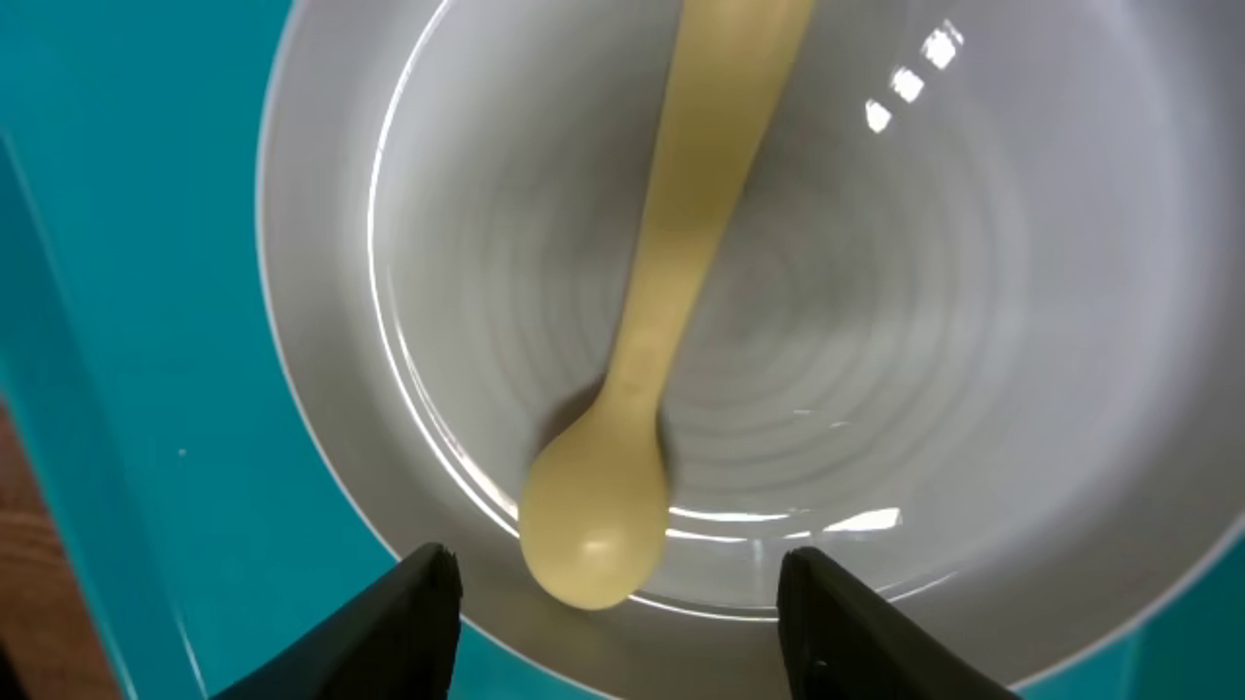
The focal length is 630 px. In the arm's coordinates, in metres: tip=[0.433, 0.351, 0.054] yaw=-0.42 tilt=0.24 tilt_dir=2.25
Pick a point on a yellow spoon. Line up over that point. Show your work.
Yellow spoon: at (594, 516)
Going straight down, the gripper lands at: (663, 441)
Error right in the picture ~ -0.013 m
Error up in the picture ~ -0.017 m
Picture right, in the arm's axes = (cos(yaw), sin(yaw)) = (cos(-0.42), sin(-0.42)) = (0.913, -0.408)
Picture up, in the arm's axes = (-sin(yaw), cos(yaw)) = (0.408, 0.913)
Move = error right * picture right + error up * picture up = -0.013 * (0.913, -0.408) + (-0.017) * (0.408, 0.913) = (-0.019, -0.010) m
Target = tip + move = (0.433, 0.351) + (-0.019, -0.010) = (0.414, 0.341) m
Length of the move = sqrt((-0.019)**2 + (-0.010)**2) = 0.021 m
Lined up to begin with (within 0.02 m)? 0.021 >= 0.02, so no
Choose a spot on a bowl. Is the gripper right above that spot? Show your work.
Bowl: at (954, 409)
Going straight down, the gripper lands at: (663, 441)
Error right in the picture ~ 0.057 m
Error up in the picture ~ 0.014 m
Picture right, in the arm's axes = (cos(yaw), sin(yaw)) = (cos(-0.42), sin(-0.42)) = (0.913, -0.408)
Picture up, in the arm's axes = (-sin(yaw), cos(yaw)) = (0.408, 0.913)
Move = error right * picture right + error up * picture up = 0.057 * (0.913, -0.408) + 0.014 * (0.408, 0.913) = (0.058, -0.010) m
Target = tip + move = (0.433, 0.351) + (0.058, -0.010) = (0.491, 0.341) m
Length of the move = sqrt(0.058**2 + (-0.010)**2) = 0.059 m
Lined up (within 0.02 m)? 0.059 >= 0.02, so no
